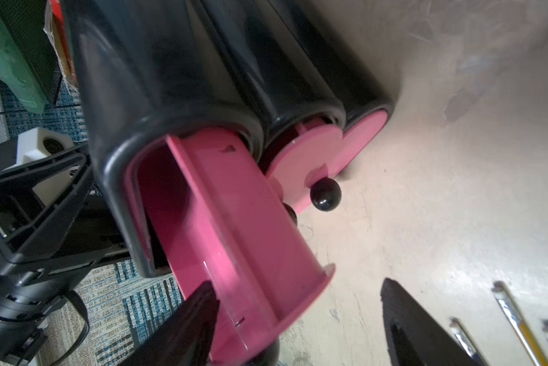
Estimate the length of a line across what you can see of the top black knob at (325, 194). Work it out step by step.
Physical span ≈ 2.9 cm
Edge pixels: (313, 203), (339, 186)
Span in pixels = √((339 - 313)² + (203 - 186)²) = 31 px
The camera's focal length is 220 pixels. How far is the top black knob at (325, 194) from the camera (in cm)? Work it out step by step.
Depth = focal length × physical span / span in pixels = 220 × 2.9 / 31 = 20.6 cm
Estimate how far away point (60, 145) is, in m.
0.216
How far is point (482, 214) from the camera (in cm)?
14.8
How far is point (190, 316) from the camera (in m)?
0.074
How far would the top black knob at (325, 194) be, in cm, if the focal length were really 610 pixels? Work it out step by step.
Depth = focal length × physical span / span in pixels = 610 × 2.9 / 31 = 57.1 cm
